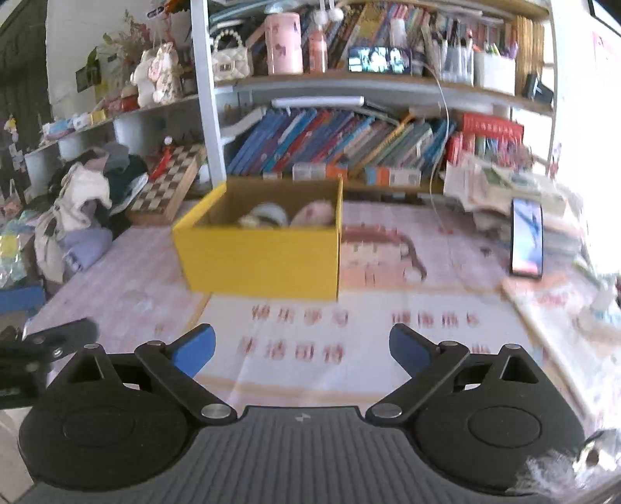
For this photo, is the spot at (341, 357) or the spot at (450, 299) closer to the camera? -> the spot at (341, 357)
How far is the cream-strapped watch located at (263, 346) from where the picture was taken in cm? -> I don't see the cream-strapped watch anywhere in the frame.
Locate a printed mat and estimate the distance from the camera (cm). -> (349, 333), 36.4 cm
Does this frame include the phone? Yes or no? -> yes
